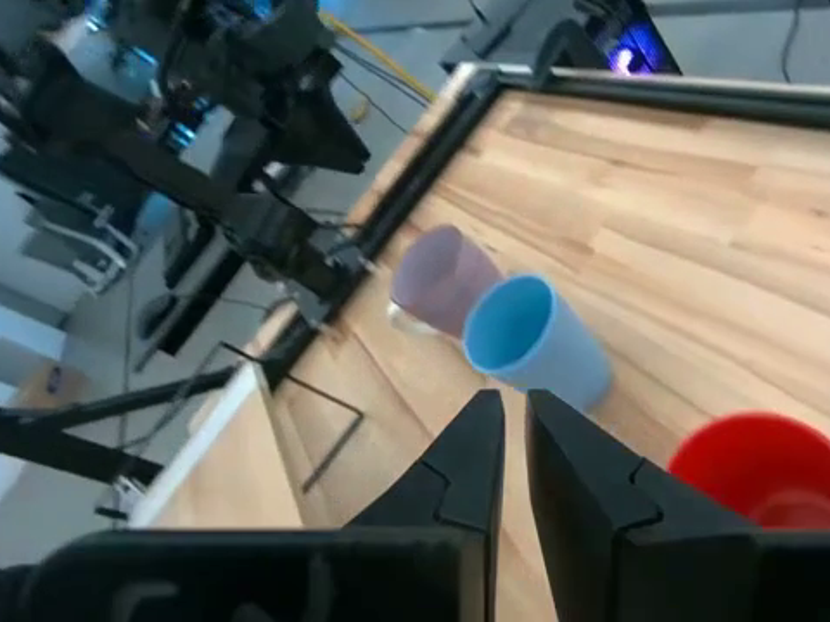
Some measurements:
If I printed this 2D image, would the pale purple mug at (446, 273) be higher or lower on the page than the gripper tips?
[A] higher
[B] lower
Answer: A
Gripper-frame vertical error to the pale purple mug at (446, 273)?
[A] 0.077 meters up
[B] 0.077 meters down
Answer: B
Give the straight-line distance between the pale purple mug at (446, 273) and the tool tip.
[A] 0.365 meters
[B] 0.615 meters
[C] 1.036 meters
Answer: A
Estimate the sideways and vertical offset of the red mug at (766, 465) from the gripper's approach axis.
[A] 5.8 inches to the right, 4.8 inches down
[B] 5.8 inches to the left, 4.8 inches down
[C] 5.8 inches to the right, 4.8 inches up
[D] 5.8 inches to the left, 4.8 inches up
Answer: A
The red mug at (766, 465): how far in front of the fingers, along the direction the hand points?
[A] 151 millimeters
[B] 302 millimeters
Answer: A
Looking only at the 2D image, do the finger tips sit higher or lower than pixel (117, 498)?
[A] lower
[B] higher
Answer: B
